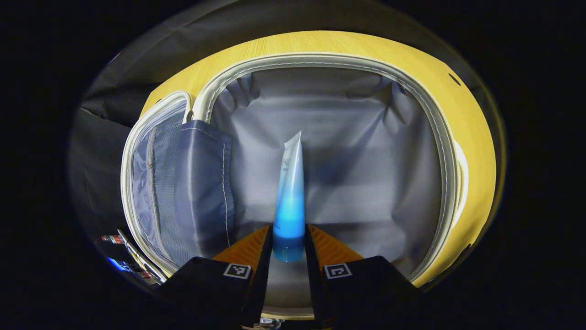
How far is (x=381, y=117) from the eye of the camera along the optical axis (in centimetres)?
13.7

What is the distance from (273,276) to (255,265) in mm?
108

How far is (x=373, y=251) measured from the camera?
0.127 metres

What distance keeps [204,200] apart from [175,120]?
134mm

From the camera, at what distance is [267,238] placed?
0.368ft

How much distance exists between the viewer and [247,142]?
15.0 cm

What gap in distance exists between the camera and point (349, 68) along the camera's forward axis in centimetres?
10.0

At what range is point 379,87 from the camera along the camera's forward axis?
113mm

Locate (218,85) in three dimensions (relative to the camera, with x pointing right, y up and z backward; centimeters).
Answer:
(-7.2, 9.0, -10.6)

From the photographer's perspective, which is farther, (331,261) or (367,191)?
(367,191)

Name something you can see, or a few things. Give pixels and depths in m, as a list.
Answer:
- open suitcase [320,137]: 0.145 m

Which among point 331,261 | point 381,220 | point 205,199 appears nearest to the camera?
point 331,261

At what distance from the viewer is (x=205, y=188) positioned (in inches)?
4.17

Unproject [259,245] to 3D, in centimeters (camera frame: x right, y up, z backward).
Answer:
(-2.6, -7.1, -9.7)

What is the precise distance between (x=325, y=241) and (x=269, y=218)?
6.7 cm

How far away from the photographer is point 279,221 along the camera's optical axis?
0.395 ft

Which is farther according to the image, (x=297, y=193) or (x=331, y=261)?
(x=297, y=193)

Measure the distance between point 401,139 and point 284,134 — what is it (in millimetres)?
131
